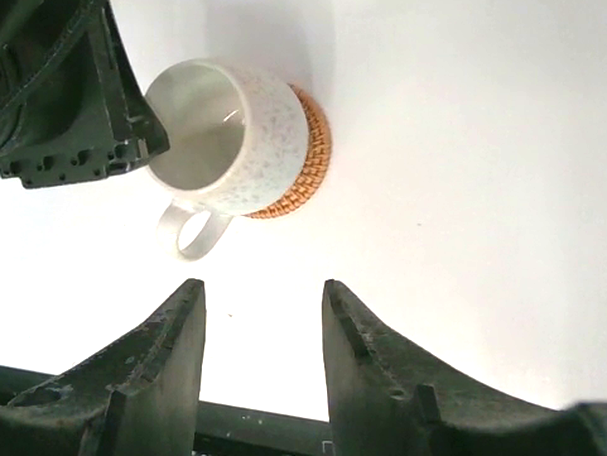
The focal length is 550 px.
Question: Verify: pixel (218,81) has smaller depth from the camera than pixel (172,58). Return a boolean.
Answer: True

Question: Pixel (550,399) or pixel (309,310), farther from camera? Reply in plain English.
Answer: Farther: pixel (309,310)

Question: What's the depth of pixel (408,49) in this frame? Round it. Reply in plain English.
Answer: Somewhere near 0.36m.

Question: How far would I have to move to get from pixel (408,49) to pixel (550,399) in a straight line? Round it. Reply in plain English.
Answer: That's roughly 0.23m.

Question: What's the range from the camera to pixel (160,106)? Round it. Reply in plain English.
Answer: That's 0.32m.

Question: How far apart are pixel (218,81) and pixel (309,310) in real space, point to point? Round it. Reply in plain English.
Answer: approx 0.17m

